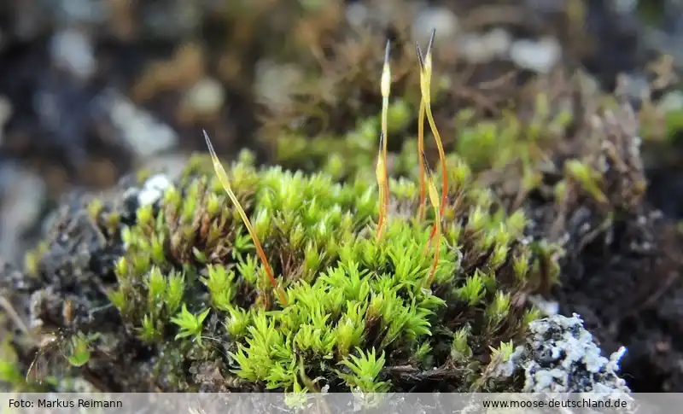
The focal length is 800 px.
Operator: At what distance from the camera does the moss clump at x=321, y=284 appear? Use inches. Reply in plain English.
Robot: The image puts the moss clump at x=321, y=284 at a depth of 1.5 in.
